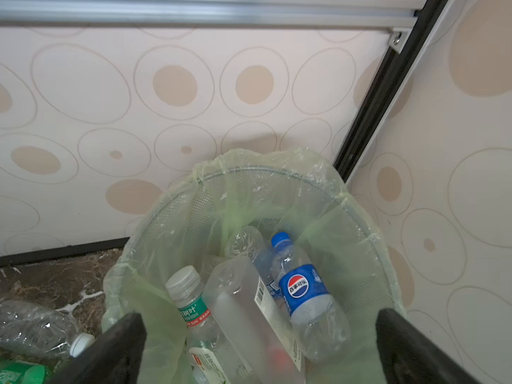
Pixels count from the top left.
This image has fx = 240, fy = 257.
- Would the blue-label bottle at x=307, y=300 remain out ahead of the end effector after it moves 6 centimeters forward?
- yes
- Would the white-capped bottle at x=192, y=309 remain out ahead of the end effector after it moves 10 centimeters forward?
- yes
- Would the bin at x=355, y=234 remain out ahead of the end effector after it moves 37 centimeters forward?
- no
- For alignment with the white-capped bottle at x=192, y=309, is a rightward move of the end effector required?
- no
